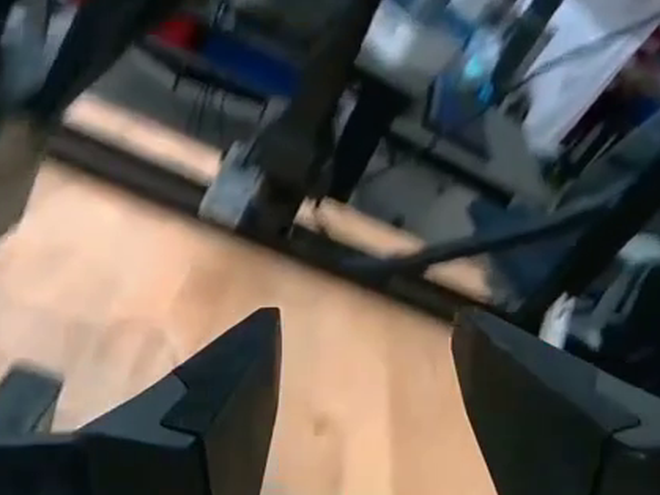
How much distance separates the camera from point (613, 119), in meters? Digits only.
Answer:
4.06
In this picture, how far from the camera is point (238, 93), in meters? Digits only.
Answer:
2.62
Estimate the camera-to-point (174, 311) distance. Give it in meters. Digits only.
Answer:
0.49
